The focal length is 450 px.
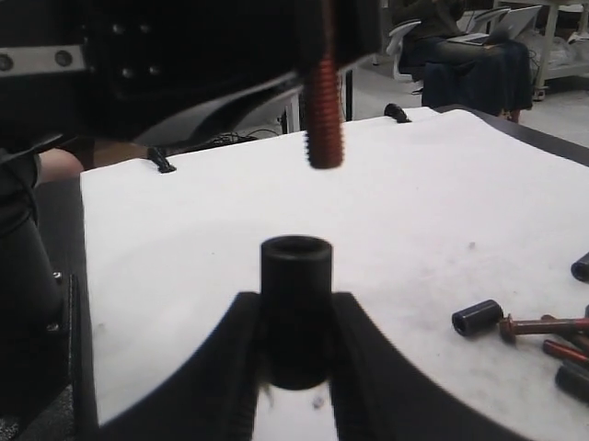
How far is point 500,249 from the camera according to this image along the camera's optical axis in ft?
1.406

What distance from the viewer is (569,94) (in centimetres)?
306.7

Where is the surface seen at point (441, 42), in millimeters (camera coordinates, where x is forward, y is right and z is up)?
(2309, 752, 807)

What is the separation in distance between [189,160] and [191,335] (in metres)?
0.362

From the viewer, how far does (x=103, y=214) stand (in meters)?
0.529

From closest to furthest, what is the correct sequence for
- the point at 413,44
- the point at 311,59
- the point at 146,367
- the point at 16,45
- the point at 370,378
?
the point at 370,378, the point at 311,59, the point at 16,45, the point at 146,367, the point at 413,44

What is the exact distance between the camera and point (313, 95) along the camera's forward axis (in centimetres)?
11.5

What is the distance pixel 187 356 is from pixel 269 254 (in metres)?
0.255

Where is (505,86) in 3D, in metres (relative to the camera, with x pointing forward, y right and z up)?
(2.254, 1.052, 0.567)

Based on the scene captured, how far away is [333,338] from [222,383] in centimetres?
3.6

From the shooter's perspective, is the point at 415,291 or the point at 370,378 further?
the point at 415,291

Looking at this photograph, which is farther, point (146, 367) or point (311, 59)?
point (146, 367)

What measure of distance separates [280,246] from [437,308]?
28.8 centimetres

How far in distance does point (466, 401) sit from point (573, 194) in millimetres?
338

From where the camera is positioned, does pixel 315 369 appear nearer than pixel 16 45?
Yes

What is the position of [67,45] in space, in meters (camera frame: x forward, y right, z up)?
(0.137, -0.068, 0.047)

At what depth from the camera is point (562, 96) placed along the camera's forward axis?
9.953ft

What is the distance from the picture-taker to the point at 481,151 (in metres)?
0.639

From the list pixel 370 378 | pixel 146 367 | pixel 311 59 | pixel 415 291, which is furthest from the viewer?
pixel 415 291

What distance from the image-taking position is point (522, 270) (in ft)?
1.308

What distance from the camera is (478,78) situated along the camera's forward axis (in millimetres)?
2278

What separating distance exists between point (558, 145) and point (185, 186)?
0.520 m

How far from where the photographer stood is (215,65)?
0.392 feet
